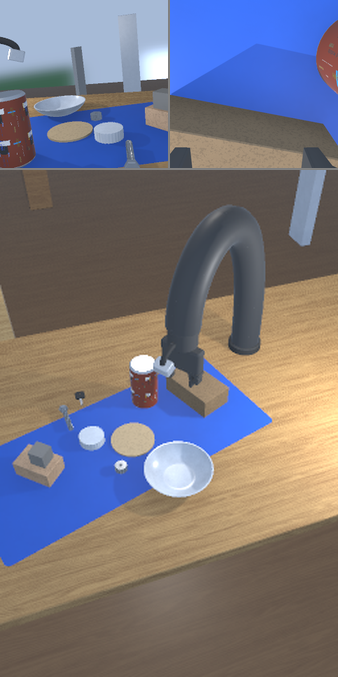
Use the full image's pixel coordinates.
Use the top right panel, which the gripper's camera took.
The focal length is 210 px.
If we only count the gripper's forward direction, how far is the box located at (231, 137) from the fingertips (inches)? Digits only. 1.7
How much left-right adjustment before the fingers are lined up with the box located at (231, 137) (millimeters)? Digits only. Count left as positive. +11
